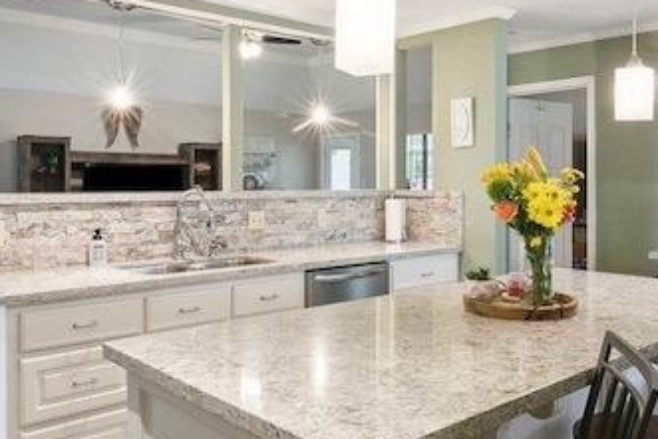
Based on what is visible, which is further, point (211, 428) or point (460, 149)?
point (460, 149)

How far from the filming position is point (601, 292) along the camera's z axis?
242cm

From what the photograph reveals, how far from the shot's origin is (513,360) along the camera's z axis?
155 centimetres

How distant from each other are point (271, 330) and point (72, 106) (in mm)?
5045

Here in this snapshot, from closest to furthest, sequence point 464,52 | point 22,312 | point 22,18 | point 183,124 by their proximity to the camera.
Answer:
point 22,312, point 464,52, point 22,18, point 183,124

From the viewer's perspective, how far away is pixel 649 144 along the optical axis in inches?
175

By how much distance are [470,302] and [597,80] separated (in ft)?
10.8

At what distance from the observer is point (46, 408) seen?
268cm

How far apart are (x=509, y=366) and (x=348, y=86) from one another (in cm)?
636

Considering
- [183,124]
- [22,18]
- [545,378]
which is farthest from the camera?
[183,124]

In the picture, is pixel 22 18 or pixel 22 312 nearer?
pixel 22 312

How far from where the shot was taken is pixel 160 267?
3.38 metres

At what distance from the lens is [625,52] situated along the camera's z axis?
4.52 meters

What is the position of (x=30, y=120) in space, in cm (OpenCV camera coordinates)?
(-270, -91, 601)

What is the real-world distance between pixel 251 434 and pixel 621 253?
4099 millimetres

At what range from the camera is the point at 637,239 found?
455 centimetres

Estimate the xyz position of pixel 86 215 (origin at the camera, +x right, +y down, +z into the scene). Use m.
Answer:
(-1.23, -0.03, 3.38)

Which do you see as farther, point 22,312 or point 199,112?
point 199,112

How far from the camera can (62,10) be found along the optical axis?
555cm

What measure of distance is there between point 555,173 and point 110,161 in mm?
4215

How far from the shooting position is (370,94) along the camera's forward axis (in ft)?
23.9

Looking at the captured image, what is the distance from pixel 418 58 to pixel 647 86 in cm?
439

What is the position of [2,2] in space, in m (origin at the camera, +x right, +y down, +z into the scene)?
(-2.66, -1.78, 5.37)
